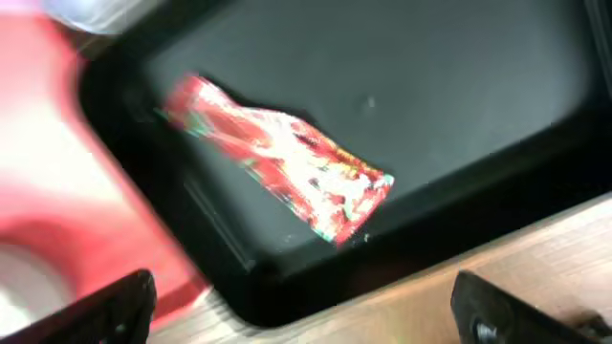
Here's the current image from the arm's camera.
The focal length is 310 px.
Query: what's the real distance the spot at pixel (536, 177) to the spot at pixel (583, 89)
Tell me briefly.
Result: roughly 5.3 cm
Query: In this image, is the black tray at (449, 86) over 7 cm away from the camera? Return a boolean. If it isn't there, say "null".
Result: True
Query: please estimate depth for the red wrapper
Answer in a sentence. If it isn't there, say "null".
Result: I'd say 18.9 cm.
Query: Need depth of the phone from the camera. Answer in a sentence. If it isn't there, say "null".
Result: null
